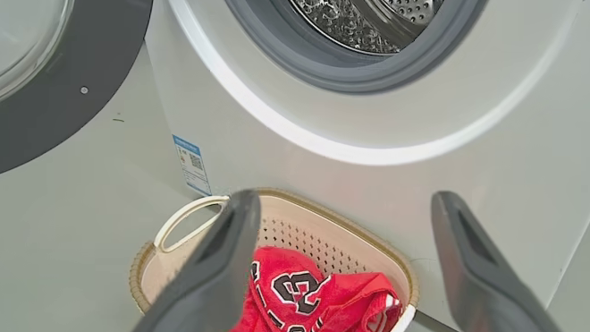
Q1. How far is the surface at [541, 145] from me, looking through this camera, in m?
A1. About 0.337 m.

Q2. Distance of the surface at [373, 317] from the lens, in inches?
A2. About 17.7 in.

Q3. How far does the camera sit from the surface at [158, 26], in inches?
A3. About 22.6 in.

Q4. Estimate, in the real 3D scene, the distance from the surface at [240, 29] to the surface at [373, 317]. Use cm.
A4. About 34.9 cm.

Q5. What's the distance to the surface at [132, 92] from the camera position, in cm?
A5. About 114.6 cm.

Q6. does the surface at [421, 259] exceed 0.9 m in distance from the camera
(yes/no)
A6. No.

